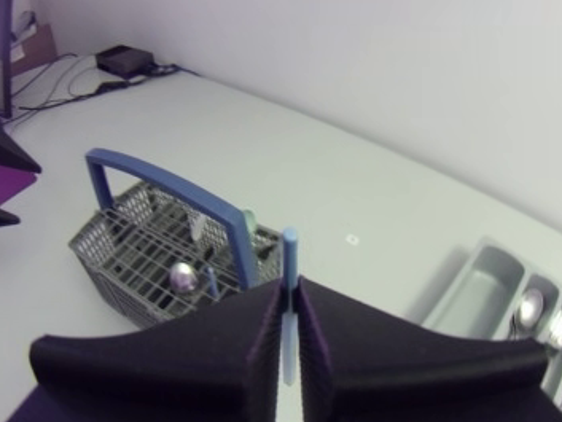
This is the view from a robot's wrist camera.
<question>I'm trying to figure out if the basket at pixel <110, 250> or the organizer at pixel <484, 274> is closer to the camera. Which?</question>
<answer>The basket is closest.</answer>
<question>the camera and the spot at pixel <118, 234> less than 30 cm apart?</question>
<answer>No</answer>
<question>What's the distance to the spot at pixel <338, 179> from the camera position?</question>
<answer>Estimated at 65 cm.</answer>
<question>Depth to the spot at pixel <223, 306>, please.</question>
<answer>The depth is 7 cm.</answer>
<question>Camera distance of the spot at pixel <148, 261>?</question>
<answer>36 cm, roughly.</answer>
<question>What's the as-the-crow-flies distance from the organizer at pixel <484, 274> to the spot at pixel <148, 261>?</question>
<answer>Around 46 cm, point to point.</answer>
